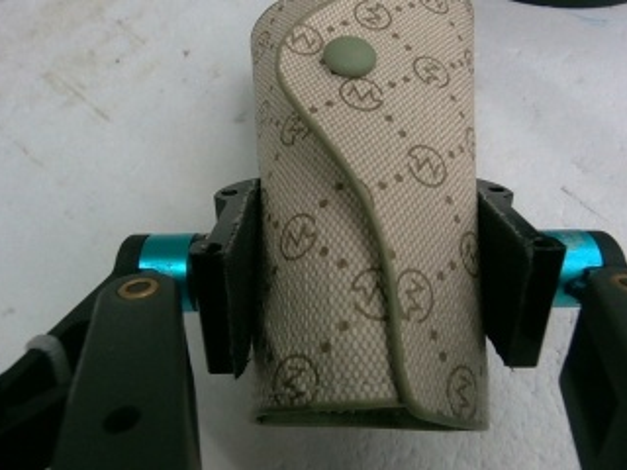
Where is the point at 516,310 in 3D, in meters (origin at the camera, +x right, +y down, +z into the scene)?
(0.037, 0.014, 0.076)

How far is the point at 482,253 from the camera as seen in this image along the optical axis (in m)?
0.088

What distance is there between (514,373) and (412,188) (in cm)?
6.0

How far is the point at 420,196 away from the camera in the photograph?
0.079 m

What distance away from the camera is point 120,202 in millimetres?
121

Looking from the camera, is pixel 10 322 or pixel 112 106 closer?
pixel 10 322

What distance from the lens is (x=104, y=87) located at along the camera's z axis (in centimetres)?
13.5

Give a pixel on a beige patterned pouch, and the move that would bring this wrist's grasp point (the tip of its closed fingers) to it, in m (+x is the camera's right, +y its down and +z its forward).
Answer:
(371, 108), offset (-0.001, -0.031, -0.030)

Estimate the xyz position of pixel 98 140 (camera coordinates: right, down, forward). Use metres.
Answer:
(-0.064, -0.028, 0.128)

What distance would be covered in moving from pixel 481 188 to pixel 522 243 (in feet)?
0.077

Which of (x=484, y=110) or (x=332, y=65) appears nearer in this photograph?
(x=332, y=65)

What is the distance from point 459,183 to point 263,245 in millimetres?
41

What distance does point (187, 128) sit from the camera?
0.427 feet

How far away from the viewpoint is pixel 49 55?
0.140 m

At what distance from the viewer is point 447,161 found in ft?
0.273

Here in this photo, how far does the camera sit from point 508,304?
7.9cm

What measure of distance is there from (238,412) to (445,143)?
77 millimetres

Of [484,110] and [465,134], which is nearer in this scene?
[465,134]
